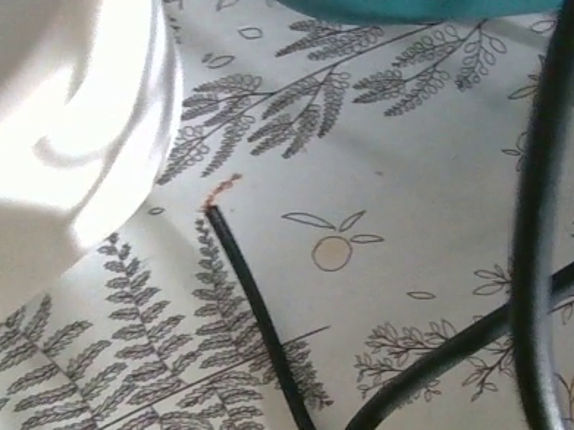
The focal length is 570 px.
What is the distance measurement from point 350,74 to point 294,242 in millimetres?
43

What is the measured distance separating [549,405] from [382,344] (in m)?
0.062

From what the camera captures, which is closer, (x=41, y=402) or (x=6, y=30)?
(x=41, y=402)

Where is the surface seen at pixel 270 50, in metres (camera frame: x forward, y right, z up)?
(0.142, -0.004, 0.039)

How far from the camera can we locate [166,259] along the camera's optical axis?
0.421 ft

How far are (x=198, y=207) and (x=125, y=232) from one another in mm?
17

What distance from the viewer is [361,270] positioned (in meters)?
0.124

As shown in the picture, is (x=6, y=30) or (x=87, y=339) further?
(x=6, y=30)

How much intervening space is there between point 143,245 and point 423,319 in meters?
0.064

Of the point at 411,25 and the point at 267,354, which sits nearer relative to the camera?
the point at 267,354

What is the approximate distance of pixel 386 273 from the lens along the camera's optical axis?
0.404 ft

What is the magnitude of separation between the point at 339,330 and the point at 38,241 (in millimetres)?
69

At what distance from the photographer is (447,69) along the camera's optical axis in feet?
0.447

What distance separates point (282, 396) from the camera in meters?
0.117

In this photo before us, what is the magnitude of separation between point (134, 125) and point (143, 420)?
0.065 metres

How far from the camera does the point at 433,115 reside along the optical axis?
5.24 inches

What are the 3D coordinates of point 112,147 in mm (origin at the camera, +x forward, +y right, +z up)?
(133, -39, 15)

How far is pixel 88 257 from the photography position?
0.427 feet

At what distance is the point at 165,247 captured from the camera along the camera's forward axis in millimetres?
129

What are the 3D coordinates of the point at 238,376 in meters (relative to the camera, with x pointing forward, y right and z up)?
(0.119, -0.010, -0.034)

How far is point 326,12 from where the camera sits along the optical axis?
13.0cm
